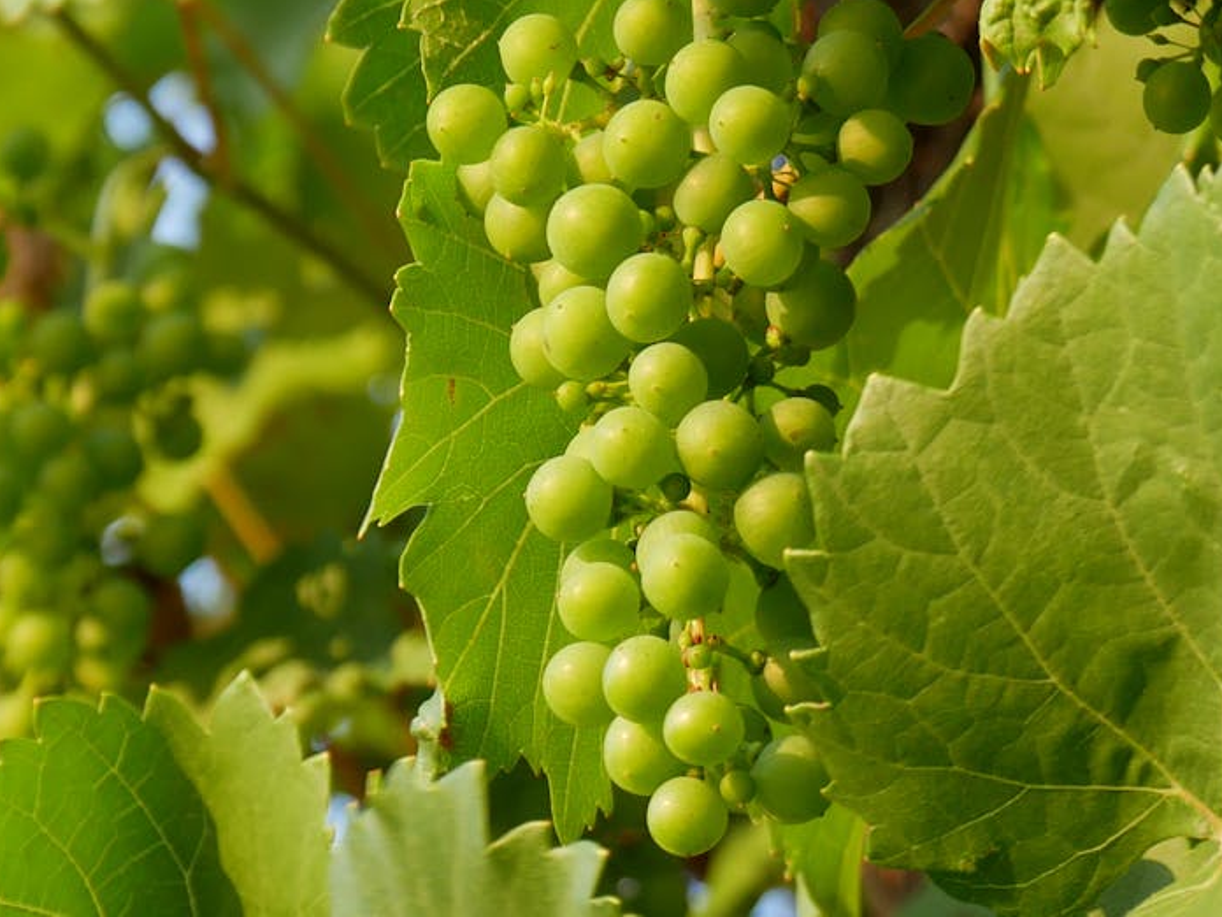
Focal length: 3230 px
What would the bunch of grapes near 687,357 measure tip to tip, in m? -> About 0.13 m.
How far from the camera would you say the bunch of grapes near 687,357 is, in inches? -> About 19 in.
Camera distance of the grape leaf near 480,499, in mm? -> About 514 mm.
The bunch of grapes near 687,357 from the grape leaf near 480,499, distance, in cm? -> About 6 cm.
